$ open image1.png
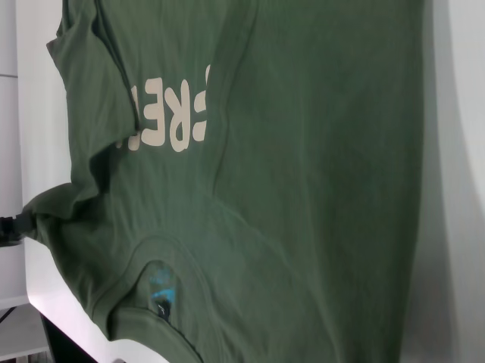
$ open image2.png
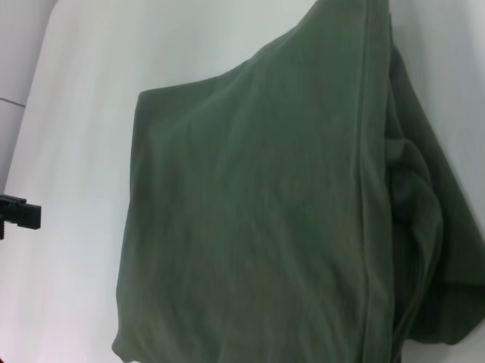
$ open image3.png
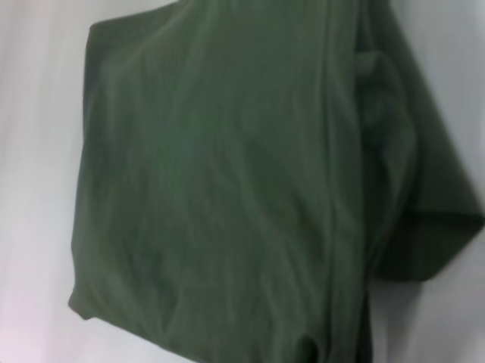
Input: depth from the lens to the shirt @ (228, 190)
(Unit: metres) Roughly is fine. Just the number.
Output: 0.23
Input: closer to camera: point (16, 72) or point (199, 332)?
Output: point (199, 332)
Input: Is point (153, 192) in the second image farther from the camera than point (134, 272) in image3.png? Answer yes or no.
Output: Yes
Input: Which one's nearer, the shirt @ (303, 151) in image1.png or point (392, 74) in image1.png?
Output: point (392, 74) in image1.png
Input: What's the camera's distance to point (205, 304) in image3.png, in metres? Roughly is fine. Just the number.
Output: 0.23
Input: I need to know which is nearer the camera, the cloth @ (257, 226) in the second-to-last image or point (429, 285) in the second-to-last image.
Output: point (429, 285) in the second-to-last image
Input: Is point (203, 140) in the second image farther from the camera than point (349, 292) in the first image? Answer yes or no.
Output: Yes
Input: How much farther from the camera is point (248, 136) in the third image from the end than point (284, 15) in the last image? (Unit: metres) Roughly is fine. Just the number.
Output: 0.04
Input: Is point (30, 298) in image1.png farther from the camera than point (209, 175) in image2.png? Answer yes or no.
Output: Yes
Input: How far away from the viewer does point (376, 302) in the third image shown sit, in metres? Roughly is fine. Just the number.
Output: 0.21
